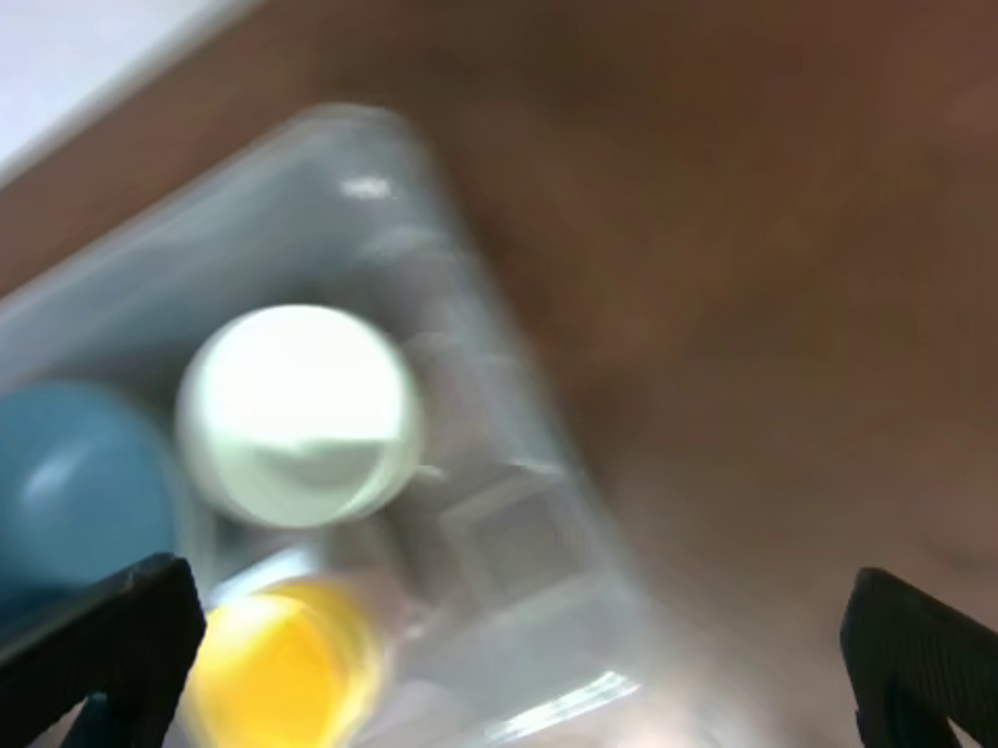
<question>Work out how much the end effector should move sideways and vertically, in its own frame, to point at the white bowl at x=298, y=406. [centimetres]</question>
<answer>left: 12.5 cm and down: 10.9 cm</answer>
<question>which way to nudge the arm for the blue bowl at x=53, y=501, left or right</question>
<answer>left</answer>
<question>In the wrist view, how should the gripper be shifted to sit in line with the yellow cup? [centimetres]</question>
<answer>left: 9.9 cm and down: 17.1 cm</answer>
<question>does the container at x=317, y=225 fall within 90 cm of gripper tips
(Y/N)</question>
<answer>Y</answer>
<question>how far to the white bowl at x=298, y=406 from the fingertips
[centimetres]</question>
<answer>around 32.1 cm</answer>
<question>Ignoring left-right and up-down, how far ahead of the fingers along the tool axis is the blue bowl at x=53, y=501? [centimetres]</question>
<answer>around 26.6 cm</answer>
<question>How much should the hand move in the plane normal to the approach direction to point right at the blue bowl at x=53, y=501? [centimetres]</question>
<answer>left: 28.3 cm and down: 17.2 cm</answer>
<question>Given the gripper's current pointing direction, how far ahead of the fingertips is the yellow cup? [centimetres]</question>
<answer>around 14.5 cm</answer>
